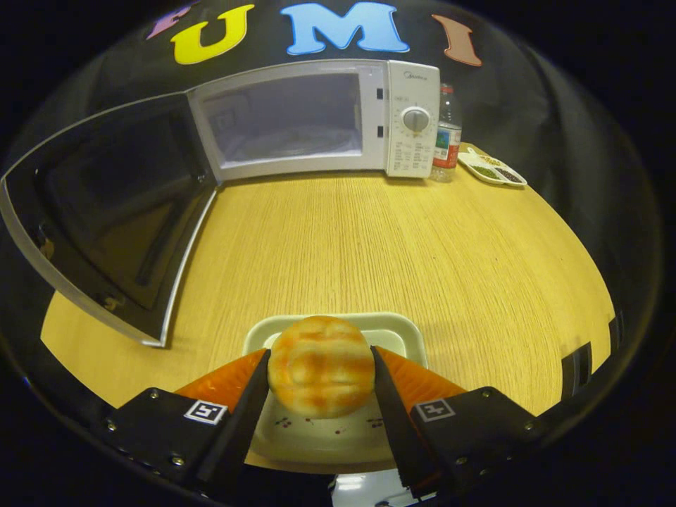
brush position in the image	brush not found
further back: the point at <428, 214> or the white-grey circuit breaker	white-grey circuit breaker not visible
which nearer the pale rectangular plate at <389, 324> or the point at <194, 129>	the pale rectangular plate at <389, 324>
